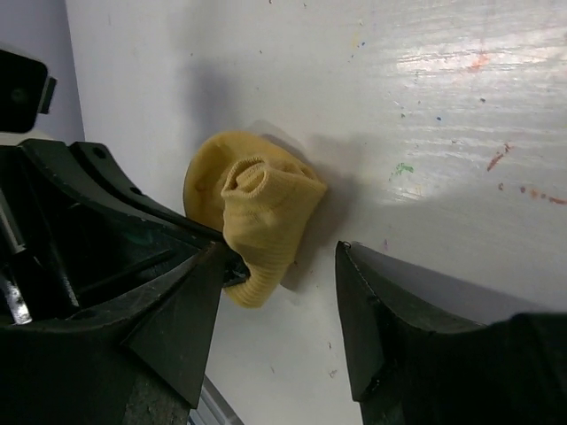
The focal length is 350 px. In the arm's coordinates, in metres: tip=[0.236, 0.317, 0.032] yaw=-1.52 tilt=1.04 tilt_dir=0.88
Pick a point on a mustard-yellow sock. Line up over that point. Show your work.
Mustard-yellow sock: pixel (258, 213)
Going straight down, the gripper lands at: (282, 252)
Offset right in the image ≈ 0.000 m
Offset up in the image ≈ 0.019 m
Image right, in the arm's axes = (cos(yaw), sin(yaw)) = (cos(-1.52), sin(-1.52)) = (0.051, -0.999)
Image up, in the arm's axes = (-sin(yaw), cos(yaw)) = (0.999, 0.051)
Move = offset right * image right + offset up * image up = 0.000 * (0.051, -0.999) + 0.019 * (0.999, 0.051) = (0.019, 0.001) m
Target = tip + move = (0.236, 0.317) + (0.019, 0.001) = (0.255, 0.318) m
Length of the move = sqrt(0.019^2 + 0.001^2) = 0.019 m
Lined up before the move (within 0.02 m)? 0.019 < 0.02, so yes
